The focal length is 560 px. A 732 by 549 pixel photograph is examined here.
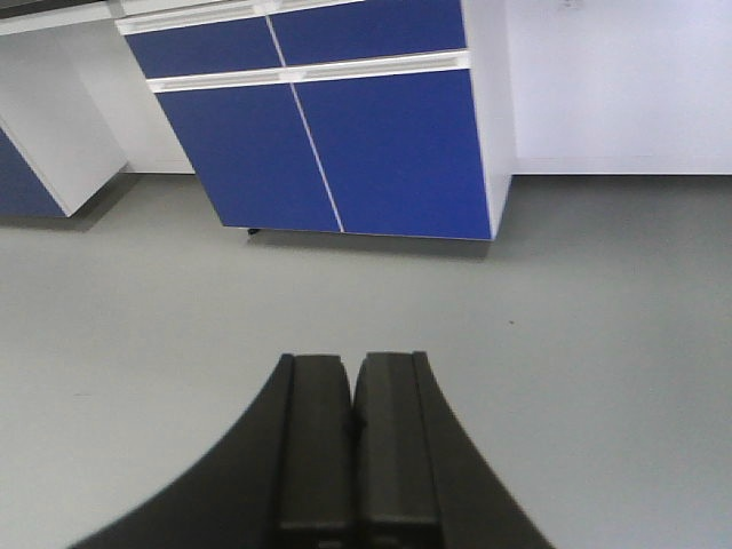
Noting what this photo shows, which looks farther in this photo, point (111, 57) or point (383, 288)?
point (111, 57)

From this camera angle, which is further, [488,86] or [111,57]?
[111,57]

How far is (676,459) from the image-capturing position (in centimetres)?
91.6

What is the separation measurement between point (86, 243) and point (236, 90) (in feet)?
3.25

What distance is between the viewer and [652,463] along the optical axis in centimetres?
92.2

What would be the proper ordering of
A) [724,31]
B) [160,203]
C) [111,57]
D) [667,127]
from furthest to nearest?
1. [160,203]
2. [111,57]
3. [667,127]
4. [724,31]

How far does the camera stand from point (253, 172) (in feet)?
4.58

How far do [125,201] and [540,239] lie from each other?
1.47m

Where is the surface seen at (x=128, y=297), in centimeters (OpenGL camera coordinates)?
(-63.9, -13.9, -161.4)

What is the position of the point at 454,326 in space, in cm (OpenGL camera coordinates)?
(22.2, -16.9, -123.4)

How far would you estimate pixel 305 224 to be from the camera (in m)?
1.47

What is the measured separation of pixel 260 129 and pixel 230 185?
0.22 meters

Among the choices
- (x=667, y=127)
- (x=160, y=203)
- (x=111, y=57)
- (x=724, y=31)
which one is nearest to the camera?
(x=724, y=31)

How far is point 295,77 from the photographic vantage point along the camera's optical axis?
1.17 meters

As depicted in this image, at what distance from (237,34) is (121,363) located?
837 millimetres

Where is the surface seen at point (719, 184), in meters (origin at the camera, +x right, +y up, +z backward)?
(0.876, 0.154, -1.357)

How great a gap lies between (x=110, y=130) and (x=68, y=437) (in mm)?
1075

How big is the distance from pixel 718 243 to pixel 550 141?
44.7 cm

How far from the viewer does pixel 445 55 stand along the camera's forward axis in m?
1.04

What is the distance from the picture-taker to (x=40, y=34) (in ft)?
5.51

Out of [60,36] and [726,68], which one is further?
[60,36]

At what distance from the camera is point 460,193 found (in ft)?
4.07

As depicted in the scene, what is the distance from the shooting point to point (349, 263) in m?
1.48
